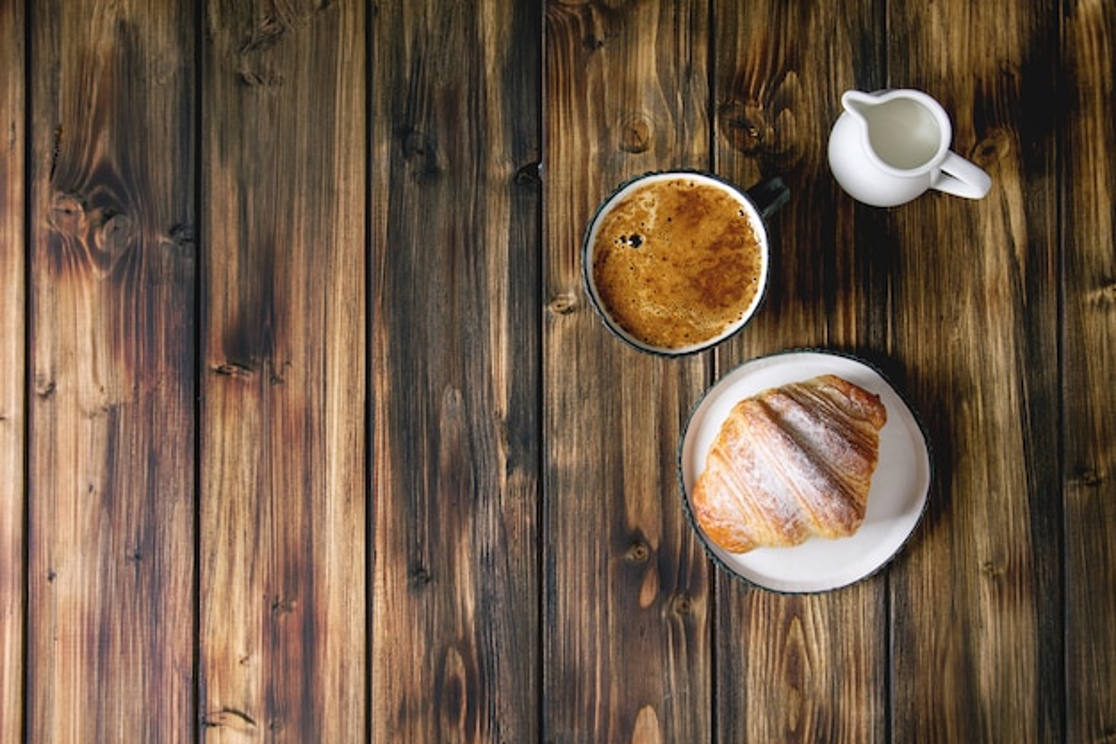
Query: What's the distance from my viewpoint to the croissant, in inches? Number only.
Result: 32.7
Query: What's the distance from my viewpoint to the white ceramic plate, in inches? Number only.
Result: 34.5
Query: What's the distance from my viewpoint to the white milk jug, in inches? Number only.
Result: 34.0
Query: What's the distance from my viewpoint to the spot at (619, 311), in inches? Number only.
Result: 34.0
Query: What's the distance from my viewpoint to the coffee cup, in inches? Number only.
Result: 33.8
Query: What's the distance from my viewpoint to the spot at (359, 305), in inches? Number only.
Result: 36.4
Query: What's the z-distance of the spot at (113, 13) from the camera, in inches? Number only.
Result: 36.9
